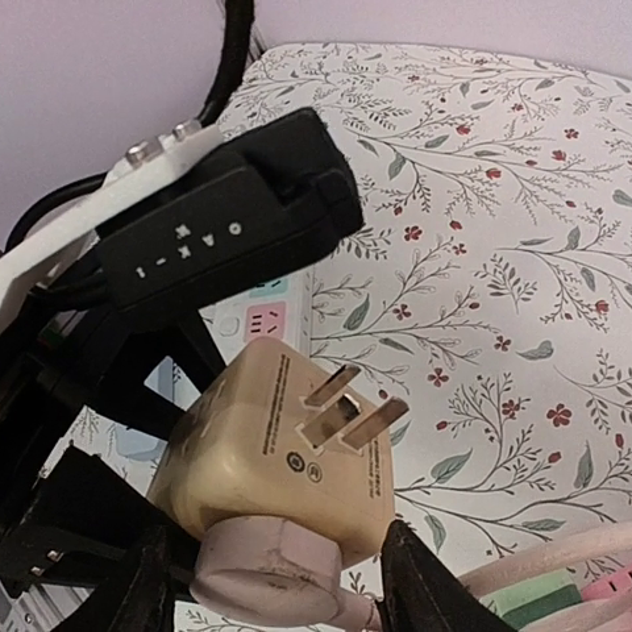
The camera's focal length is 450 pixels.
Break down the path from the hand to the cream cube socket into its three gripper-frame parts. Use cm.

0 cm to the right, 1 cm up, 2 cm forward

